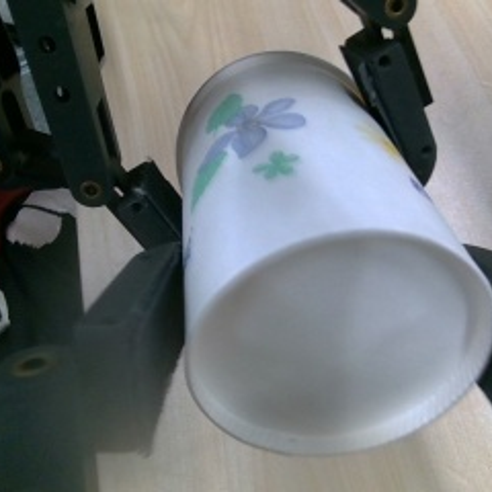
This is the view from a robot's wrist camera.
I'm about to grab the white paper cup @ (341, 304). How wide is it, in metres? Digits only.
0.044
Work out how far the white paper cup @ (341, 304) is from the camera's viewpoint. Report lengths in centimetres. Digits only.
6.2
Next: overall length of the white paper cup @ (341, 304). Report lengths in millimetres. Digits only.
84
